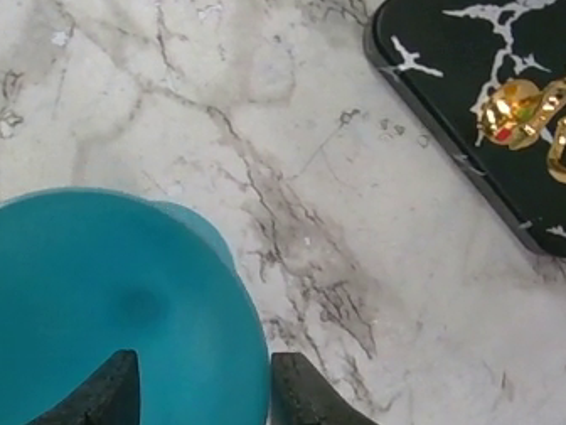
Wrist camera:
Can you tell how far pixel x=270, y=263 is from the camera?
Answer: Its depth is about 0.303 meters.
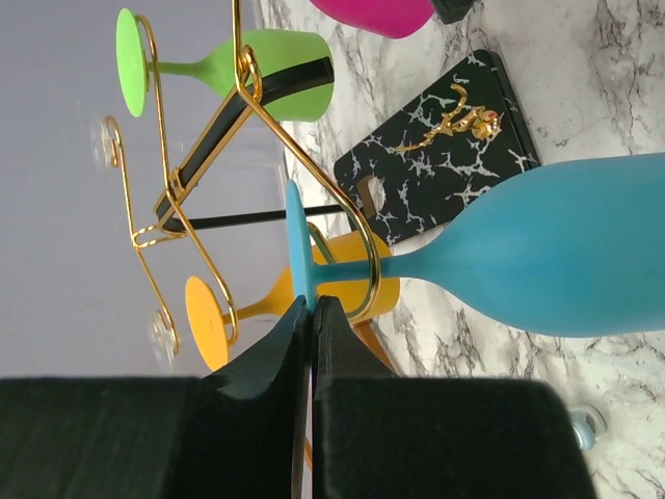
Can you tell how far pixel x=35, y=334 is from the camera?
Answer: Its depth is about 0.532 meters.
